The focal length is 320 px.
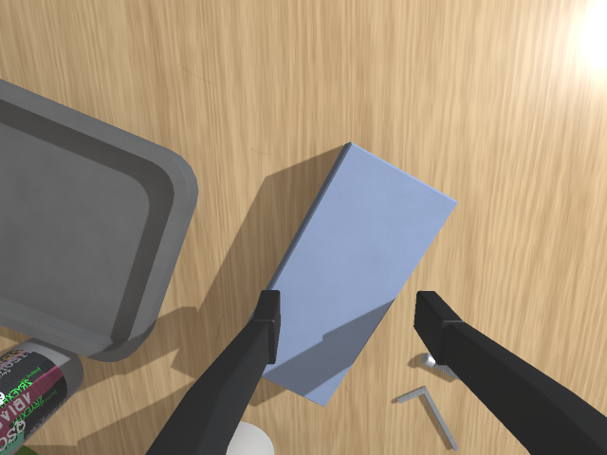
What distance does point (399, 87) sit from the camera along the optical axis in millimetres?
172

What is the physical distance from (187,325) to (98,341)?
0.054m

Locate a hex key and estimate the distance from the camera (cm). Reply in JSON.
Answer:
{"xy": [434, 410], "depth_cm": 21.1}

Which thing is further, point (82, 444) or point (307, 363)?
point (82, 444)

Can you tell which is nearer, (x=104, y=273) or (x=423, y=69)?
(x=423, y=69)

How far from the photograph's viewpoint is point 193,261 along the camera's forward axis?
196mm

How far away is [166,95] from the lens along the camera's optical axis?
176 millimetres

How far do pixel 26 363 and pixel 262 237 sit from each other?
0.156 meters

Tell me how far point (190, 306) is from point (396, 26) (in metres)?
0.199

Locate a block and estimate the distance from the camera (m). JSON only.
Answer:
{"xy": [348, 267], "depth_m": 0.160}

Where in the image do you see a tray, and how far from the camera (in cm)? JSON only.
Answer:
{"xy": [85, 227], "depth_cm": 19.1}

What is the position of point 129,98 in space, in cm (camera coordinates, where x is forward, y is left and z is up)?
(17.7, 9.6, 7.1)

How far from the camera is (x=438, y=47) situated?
167 millimetres

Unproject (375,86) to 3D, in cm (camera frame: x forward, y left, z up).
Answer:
(17.2, -3.8, 7.5)

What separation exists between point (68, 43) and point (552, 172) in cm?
27.3

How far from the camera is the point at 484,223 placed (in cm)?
18.6

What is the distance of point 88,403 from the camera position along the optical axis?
0.221 meters

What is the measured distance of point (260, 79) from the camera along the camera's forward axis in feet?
0.567

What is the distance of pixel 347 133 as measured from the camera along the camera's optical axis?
17.7 cm

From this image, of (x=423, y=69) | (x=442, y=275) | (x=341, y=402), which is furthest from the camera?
(x=341, y=402)

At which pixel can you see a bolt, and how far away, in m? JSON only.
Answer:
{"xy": [431, 363], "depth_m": 0.198}
